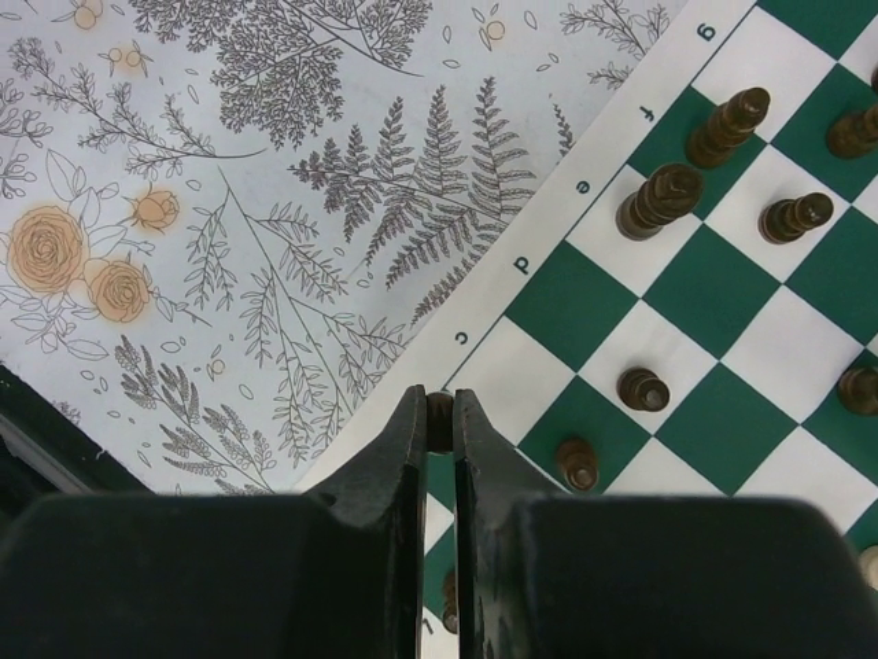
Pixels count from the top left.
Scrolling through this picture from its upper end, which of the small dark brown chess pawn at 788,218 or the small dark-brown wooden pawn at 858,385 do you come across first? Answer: the small dark brown chess pawn
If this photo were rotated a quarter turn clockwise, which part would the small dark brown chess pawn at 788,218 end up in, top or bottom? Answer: bottom
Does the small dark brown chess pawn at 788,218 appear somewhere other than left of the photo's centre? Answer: yes
